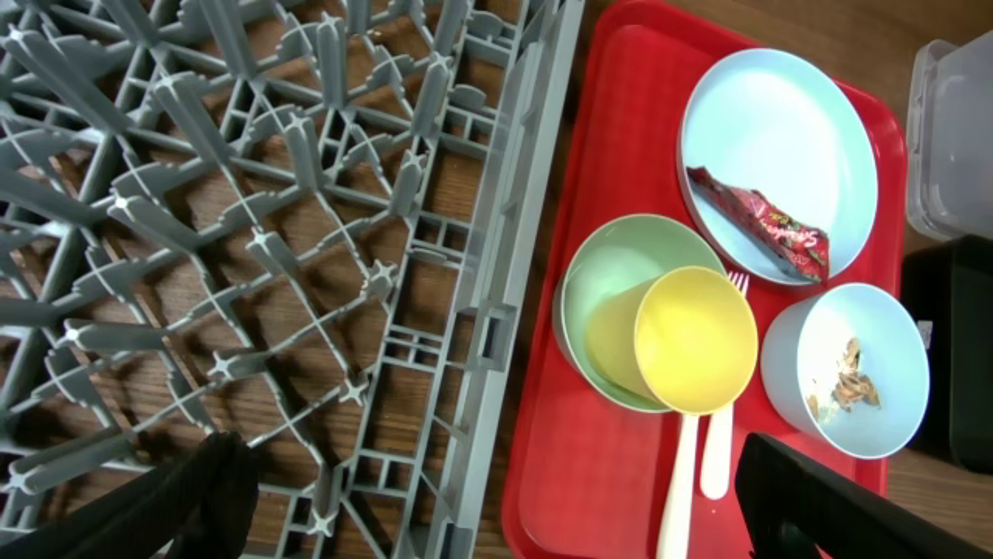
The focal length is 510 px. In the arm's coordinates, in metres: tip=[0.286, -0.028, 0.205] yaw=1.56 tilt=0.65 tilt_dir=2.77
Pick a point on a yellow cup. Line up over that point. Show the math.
Yellow cup: pixel (671, 331)
Where the gripper would land: (400, 387)
Gap right in the image ≈ 0.167 m
Gap up in the image ≈ 0.036 m
Image right, in the arm's axes = (cos(yaw), sin(yaw)) = (cos(1.56), sin(1.56)) = (0.011, 1.000)
Image up, in the arm's axes = (-sin(yaw), cos(yaw)) = (-1.000, 0.011)
Move = gap right × image right + gap up × image up = 0.167 × (0.011, 1.000) + 0.036 × (-1.000, 0.011) = (-0.034, 0.167) m
Target = tip + move = (0.286, -0.028) + (-0.034, 0.167) = (0.252, 0.139) m
Distance to move = √((-0.034)² + 0.167²) = 0.170 m
Lined up already (within 0.02 m)? 0.170 ≥ 0.02, so no
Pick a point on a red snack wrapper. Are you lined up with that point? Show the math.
Red snack wrapper: pixel (798, 241)
Where the gripper would land: (400, 387)
Gap right in the image ≈ 0.288 m
Gap up in the image ≈ 0.106 m
Image right, in the arm's axes = (cos(yaw), sin(yaw)) = (cos(1.56), sin(1.56)) = (0.011, 1.000)
Image up, in the arm's axes = (-sin(yaw), cos(yaw)) = (-1.000, 0.011)
Move = gap right × image right + gap up × image up = 0.288 × (0.011, 1.000) + 0.106 × (-1.000, 0.011) = (-0.103, 0.289) m
Target = tip + move = (0.286, -0.028) + (-0.103, 0.289) = (0.183, 0.261) m
Distance to move = √((-0.103)² + 0.289²) = 0.307 m
Lined up (within 0.02 m)? 0.307 ≥ 0.02, so no
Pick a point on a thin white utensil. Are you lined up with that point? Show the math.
Thin white utensil: pixel (716, 468)
Where the gripper would land: (400, 387)
Gap right in the image ≈ 0.217 m
Gap up in the image ≈ -0.056 m
Image right, in the arm's axes = (cos(yaw), sin(yaw)) = (cos(1.56), sin(1.56)) = (0.011, 1.000)
Image up, in the arm's axes = (-sin(yaw), cos(yaw)) = (-1.000, 0.011)
Move = gap right × image right + gap up × image up = 0.217 × (0.011, 1.000) + (-0.056) × (-1.000, 0.011) = (0.058, 0.216) m
Target = tip + move = (0.286, -0.028) + (0.058, 0.216) = (0.344, 0.188) m
Distance to move = √(0.058² + 0.216²) = 0.224 m
Lined up (within 0.02 m)? 0.224 ≥ 0.02, so no
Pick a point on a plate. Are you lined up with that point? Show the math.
Plate: pixel (773, 134)
Where the gripper would land: (400, 387)
Gap right in the image ≈ 0.288 m
Gap up in the image ≈ 0.198 m
Image right, in the arm's axes = (cos(yaw), sin(yaw)) = (cos(1.56), sin(1.56)) = (0.011, 1.000)
Image up, in the arm's axes = (-sin(yaw), cos(yaw)) = (-1.000, 0.011)
Move = gap right × image right + gap up × image up = 0.288 × (0.011, 1.000) + 0.198 × (-1.000, 0.011) = (-0.195, 0.290) m
Target = tip + move = (0.286, -0.028) + (-0.195, 0.290) = (0.091, 0.262) m
Distance to move = √((-0.195)² + 0.290²) = 0.349 m
Lined up (within 0.02 m)? 0.349 ≥ 0.02, so no
